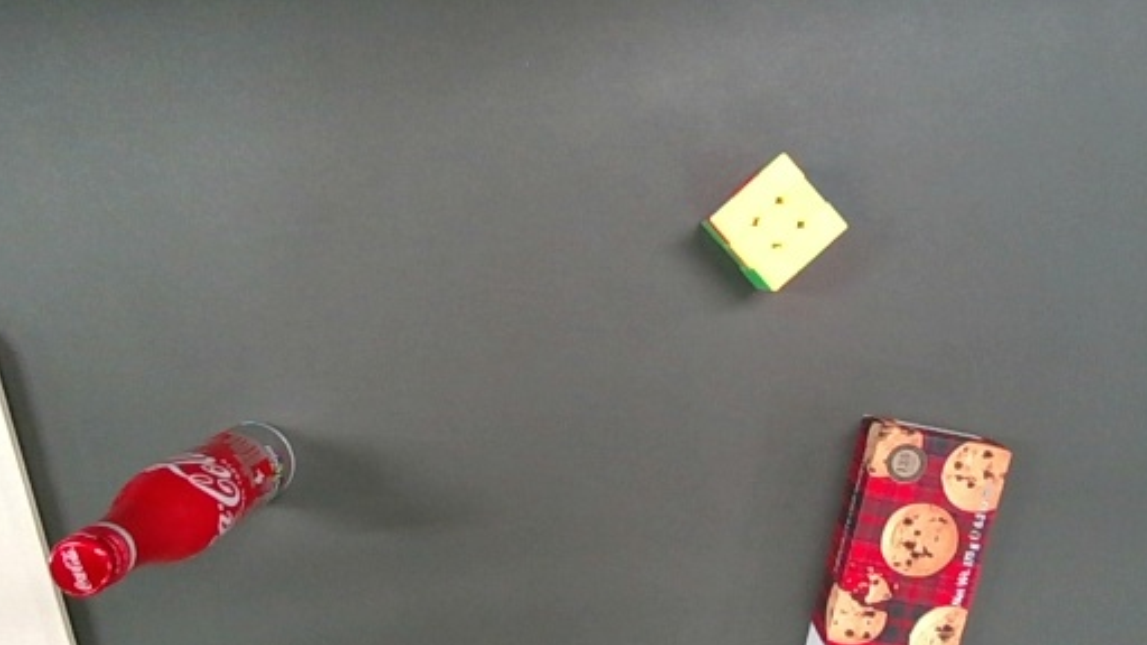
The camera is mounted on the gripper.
<question>Moving the coke bottle seen at (169, 509) only sideways to close the gap with the coloured cube seen at (776, 222), does it go right or left?</question>
<answer>Right</answer>
<question>Is pulling the coloured cube seen at (776, 222) to the right in the photo a way to move it away from the coke bottle seen at (169, 509)?</question>
<answer>Yes</answer>
<question>If you ran np.fliplr on the photo, which side would the red cookie box seen at (897, 599) appear on, left or right?</question>
<answer>Left</answer>
